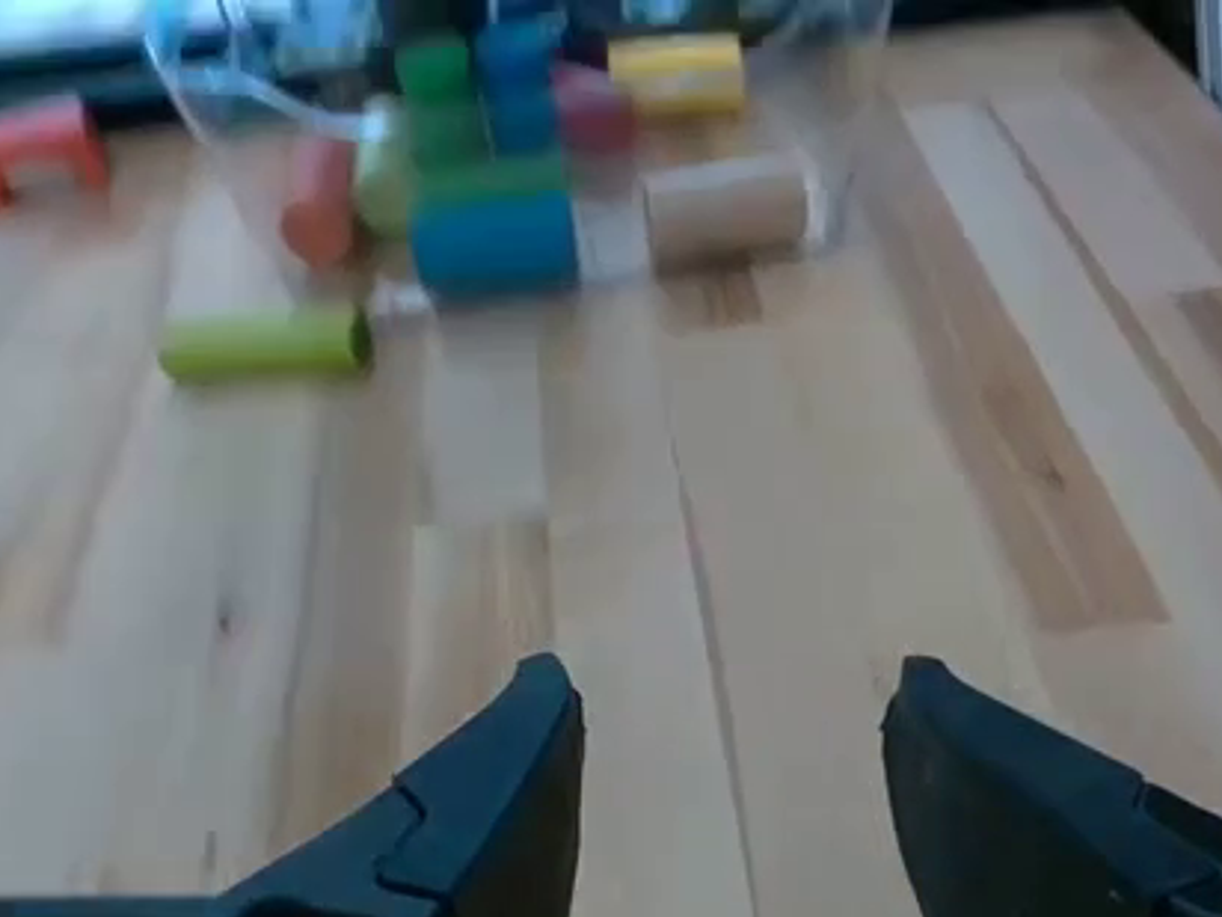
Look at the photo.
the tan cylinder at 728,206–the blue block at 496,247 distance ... 92 mm
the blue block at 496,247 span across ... 35 mm
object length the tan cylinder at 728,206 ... 63 mm
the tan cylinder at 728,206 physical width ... 38 mm
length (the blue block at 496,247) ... 62 mm
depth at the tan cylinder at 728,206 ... 379 mm
